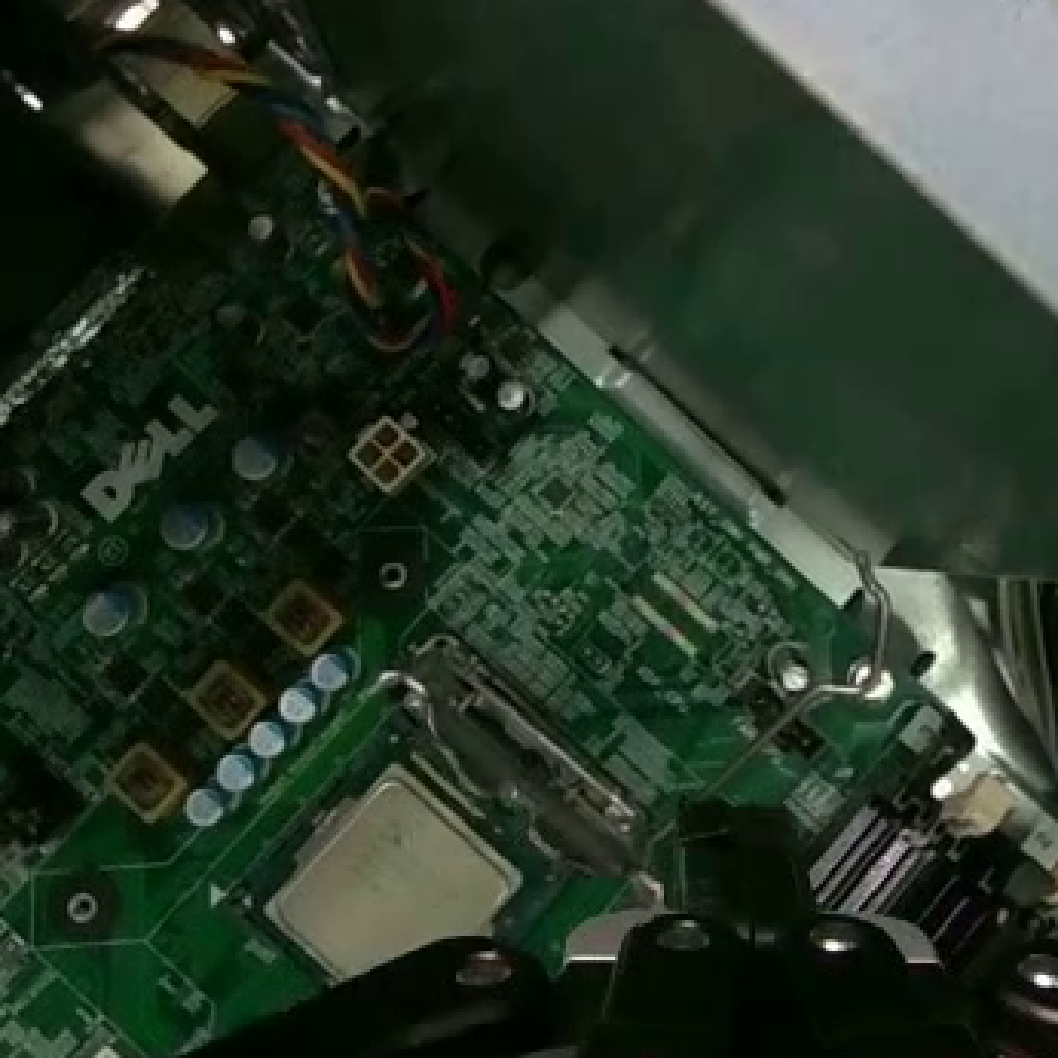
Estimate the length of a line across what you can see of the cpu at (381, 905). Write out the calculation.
True size ≈ 3.2 cm
Endpoints: (325, 966), (461, 820)
Apparent size = sqrt((461 - 325)^2 + (966 - 820)^2) = 200 px
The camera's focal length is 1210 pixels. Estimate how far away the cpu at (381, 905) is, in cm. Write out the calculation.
Depth = focal length * true size / apparent size = 1210 * 3.2 / 200 = 19.4 cm
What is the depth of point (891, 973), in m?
0.104
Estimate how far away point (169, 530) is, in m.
0.205
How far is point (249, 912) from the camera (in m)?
0.204
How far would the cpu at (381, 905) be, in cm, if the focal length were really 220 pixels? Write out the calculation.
Depth = focal length * true size / apparent size = 220 * 3.2 / 200 = 3.5 cm
